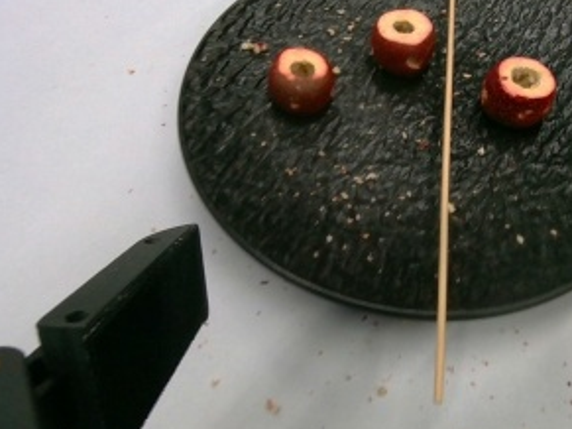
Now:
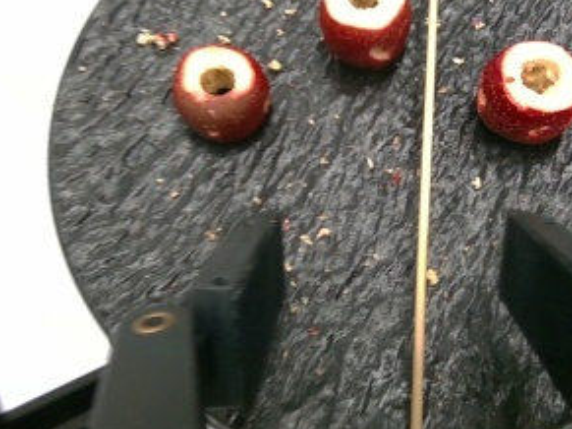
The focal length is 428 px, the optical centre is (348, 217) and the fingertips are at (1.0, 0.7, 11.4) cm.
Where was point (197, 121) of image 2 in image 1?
[286, 94]
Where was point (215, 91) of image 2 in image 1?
[300, 75]
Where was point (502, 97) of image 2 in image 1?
[499, 88]
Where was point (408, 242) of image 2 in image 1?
[432, 186]
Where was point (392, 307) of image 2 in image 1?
[421, 225]
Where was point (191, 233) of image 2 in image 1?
[275, 170]
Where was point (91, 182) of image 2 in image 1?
[206, 129]
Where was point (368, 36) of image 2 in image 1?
[406, 49]
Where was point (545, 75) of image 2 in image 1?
[528, 80]
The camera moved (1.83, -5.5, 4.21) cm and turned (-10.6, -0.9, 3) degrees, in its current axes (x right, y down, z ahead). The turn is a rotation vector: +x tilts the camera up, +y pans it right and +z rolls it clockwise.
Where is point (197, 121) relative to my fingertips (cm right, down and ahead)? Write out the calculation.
Match in image 1: (286, 94)
Lens distortion: small
Without the rotation = (286, 94) rotated by (10.6, 0.9, -3) degrees = (280, 6)
Parallax in y = 6 - 121 = -115 px
Pixels from centre = 6 - 217 = -211 px
Depth = (focal length · move down - pixels from centre · move ahead) / parallax = (428 · (-5.5) - (-211) · 4.21) / (-115) = (-2354 - (-888.31)) / (-115) = -1465.69 / (-115) = 12.7 cm
Right of the camera = (x - centre x) · depth / focal length = (197 - 348) · 12.7 / 428 = -4.5 cm
Down from the camera = (y - centre y) · depth / focal length = (121 - 217) · 12.7 / 428 = -2.8 cm
Offset = (right, down, depth) - fingertips = (-4.5, -2.8, 12.7) - (1.0, 0.7, 11.4) = (-5.5, -3.5, 1.3) cm
Would the fingertips close on that exact spot? no
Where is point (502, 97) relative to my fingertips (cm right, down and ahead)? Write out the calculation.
Match in image 1: (499, 88)
Lens distortion: small
Without the rotation = (499, 88) rotated by (10.6, 0.9, -3) degrees = (509, -15)
Parallax in y = -15 - 97 = -112 px
Pixels from centre = -15 - 217 = -232 px
Depth = (focal length · move down - pixels from centre · move ahead) / parallax = (428 · (-5.5) - (-232) · 4.21) / (-112) = (-2354 - (-976.72)) / (-112) = -1377.28 / (-112) = 12.3 cm
Right of the camera = (x - centre x) · depth / focal length = (502 - 348) · 12.3 / 428 = 4.4 cm
Down from the camera = (y - centre y) · depth / focal length = (97 - 217) · 12.3 / 428 = -3.4 cm
Offset = (right, down, depth) - fingertips = (4.4, -3.4, 12.3) - (1.0, 0.7, 11.4) = (3.4, -4.1, 0.9) cm
Would the fingertips close on that exact spot? no
